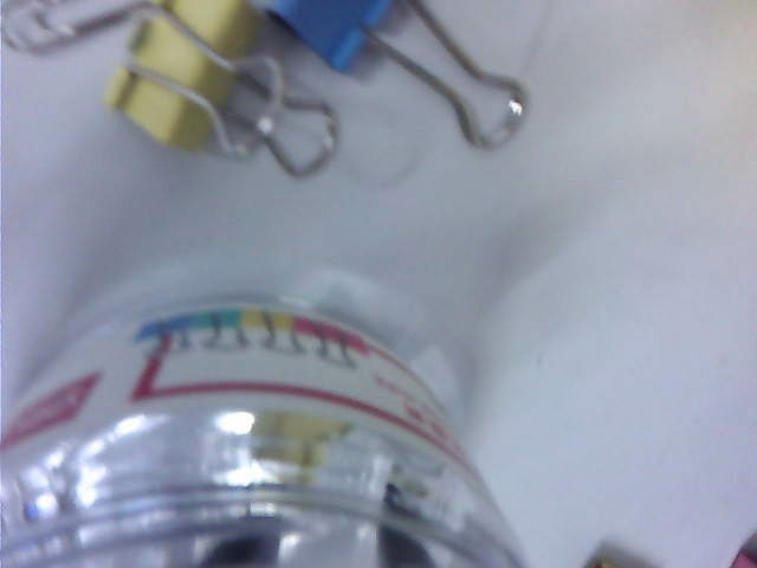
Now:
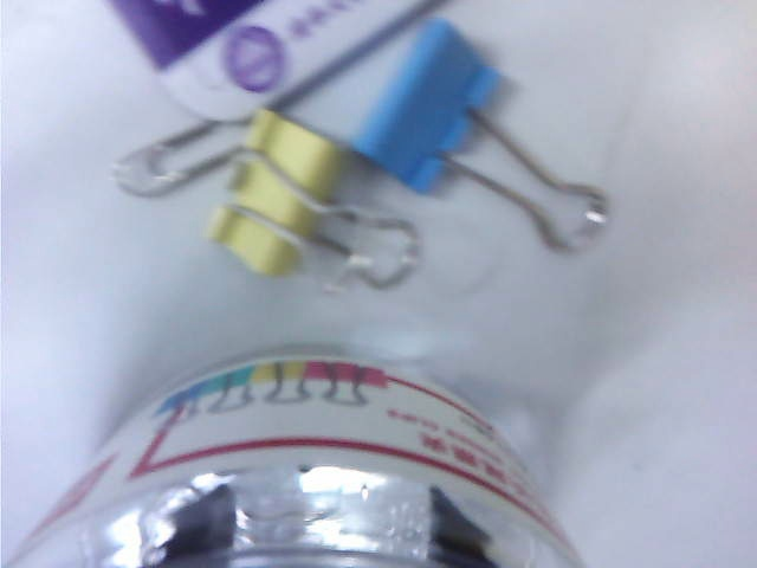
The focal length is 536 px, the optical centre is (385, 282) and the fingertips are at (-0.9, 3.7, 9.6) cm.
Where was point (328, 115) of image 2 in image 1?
out of view
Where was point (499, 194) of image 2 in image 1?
[422, 80]
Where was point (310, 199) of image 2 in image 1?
[221, 58]
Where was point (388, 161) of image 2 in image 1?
[307, 29]
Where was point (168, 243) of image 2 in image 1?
[59, 108]
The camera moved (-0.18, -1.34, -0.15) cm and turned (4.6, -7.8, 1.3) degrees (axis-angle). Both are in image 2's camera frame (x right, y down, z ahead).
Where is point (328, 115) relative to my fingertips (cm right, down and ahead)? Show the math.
In image 1: out of view, so can't triangulate
Depth by eye ≈ 9.8 cm
Right of the camera = (x - centre x) × depth / focal length = (328 - 385) × 9.8 / 536 = -1.0 cm
Down from the camera = (y - centre y) × depth / focal length = (115 - 282) × 9.8 / 536 = -3.1 cm
Offset = (right, down, depth) - fingertips = (-1.0, -3.1, 9.8) - (-0.9, 3.7, 9.6) = (-0.1, -6.8, 0.2) cm
Between the fingers? no
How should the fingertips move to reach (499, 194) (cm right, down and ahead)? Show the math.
In image 1: (422, 80)
Lens distortion: small
Corrected for the turn = (422, 80) rotated by (-4.6, 7.8, -1.3) degrees = (490, 123)
Parallax in y = 123 - 194 = -71 px
Pixels from centre = 123 - 282 = -159 px
Depth = (focal length × move down - pixels from centre × move ahead) / parallax = (536 × (-1.34) - (-159) × (-0.15)) / (-71) = (-718.24 - 23.85) / (-71) = -742.09 / (-71) = 10.5 cm
Right of the camera = (x - centre x) × depth / focal length = (499 - 385) × 10.5 / 536 = 2.2 cm
Down from the camera = (y - centre y) × depth / focal length = (194 - 282) × 10.5 / 536 = -1.7 cm
Offset = (right, down, depth) - fingertips = (2.2, -1.7, 10.5) - (-0.9, 3.7, 9.6) = (3.1, -5.4, 0.9) cm
Between the fingers? no
